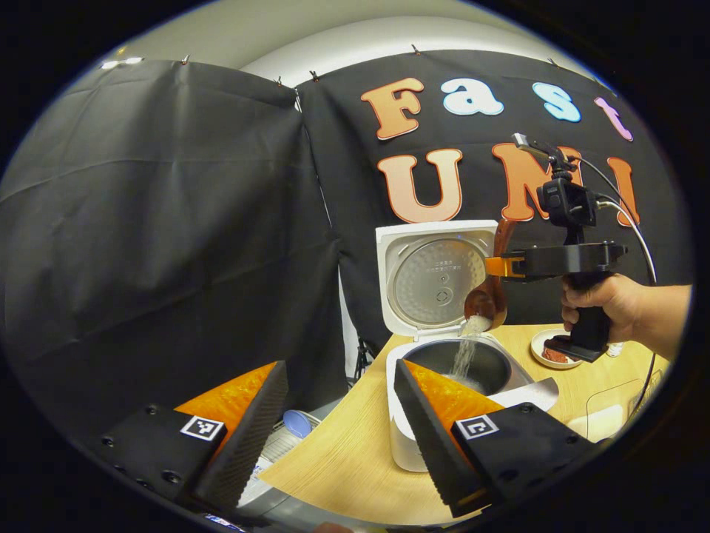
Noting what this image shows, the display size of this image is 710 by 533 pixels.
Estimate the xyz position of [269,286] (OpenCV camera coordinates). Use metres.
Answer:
(-0.278, 0.073, 0.735)

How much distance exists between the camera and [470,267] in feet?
1.278

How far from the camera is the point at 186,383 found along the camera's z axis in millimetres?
437

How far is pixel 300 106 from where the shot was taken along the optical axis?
0.944m

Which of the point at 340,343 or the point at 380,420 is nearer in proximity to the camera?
the point at 380,420

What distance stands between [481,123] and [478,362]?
0.866 m

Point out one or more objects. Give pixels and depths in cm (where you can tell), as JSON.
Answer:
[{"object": "brown wooden spoon", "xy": [487, 296]}, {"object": "white rice cooker", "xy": [405, 443], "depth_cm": 20.8}]

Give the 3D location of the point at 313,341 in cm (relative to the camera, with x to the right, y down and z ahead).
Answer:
(-17.0, 36.0, 94.3)

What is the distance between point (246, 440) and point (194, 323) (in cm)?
56.5

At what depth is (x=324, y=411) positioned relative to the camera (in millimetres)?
1072

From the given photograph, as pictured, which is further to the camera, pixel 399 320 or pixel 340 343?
pixel 340 343

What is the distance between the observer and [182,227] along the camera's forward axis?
0.454 meters

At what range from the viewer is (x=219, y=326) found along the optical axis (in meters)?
0.553

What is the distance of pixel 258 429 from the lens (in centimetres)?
7.8

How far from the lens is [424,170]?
2.628ft

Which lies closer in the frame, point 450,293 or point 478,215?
point 450,293

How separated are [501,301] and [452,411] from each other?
26.8cm

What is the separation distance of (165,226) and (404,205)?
32.08 inches
